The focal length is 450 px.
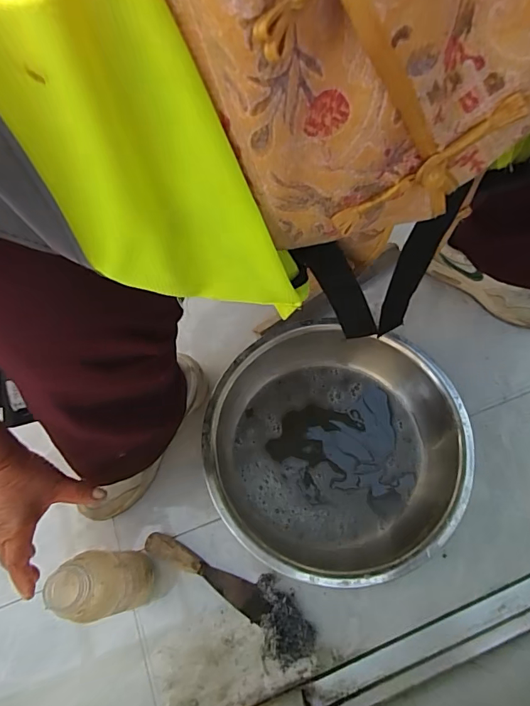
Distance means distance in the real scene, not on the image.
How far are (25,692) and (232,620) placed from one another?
25.8 centimetres

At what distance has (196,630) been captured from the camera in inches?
21.79

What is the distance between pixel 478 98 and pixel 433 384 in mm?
470

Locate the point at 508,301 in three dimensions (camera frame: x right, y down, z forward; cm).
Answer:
(38.4, -7.9, 68.5)

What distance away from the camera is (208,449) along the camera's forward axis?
0.57m

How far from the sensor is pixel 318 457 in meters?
0.62

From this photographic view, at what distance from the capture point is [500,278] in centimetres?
65.5

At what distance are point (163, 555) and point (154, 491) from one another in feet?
0.32

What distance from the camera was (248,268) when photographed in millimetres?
216

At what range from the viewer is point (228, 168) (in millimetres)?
170

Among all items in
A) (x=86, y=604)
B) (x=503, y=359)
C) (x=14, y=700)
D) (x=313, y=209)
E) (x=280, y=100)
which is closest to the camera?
(x=280, y=100)

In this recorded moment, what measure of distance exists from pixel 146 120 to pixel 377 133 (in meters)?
0.08

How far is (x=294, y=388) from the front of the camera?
66.1 cm

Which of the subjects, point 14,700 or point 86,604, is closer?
point 86,604

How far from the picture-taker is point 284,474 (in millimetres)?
603

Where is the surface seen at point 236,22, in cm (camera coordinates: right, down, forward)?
(-0.7, -9.2, 12.6)

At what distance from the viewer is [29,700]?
1.765 ft

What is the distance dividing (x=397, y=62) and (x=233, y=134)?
0.194 ft

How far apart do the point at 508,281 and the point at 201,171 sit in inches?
24.37

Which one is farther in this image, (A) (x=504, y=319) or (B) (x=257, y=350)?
(A) (x=504, y=319)

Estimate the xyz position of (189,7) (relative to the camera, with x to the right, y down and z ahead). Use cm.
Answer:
(-2.1, -10.0, 13.2)

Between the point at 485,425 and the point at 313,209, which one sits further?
the point at 485,425

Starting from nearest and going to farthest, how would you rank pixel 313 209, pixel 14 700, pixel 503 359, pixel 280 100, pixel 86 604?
pixel 280 100 < pixel 313 209 < pixel 86 604 < pixel 14 700 < pixel 503 359
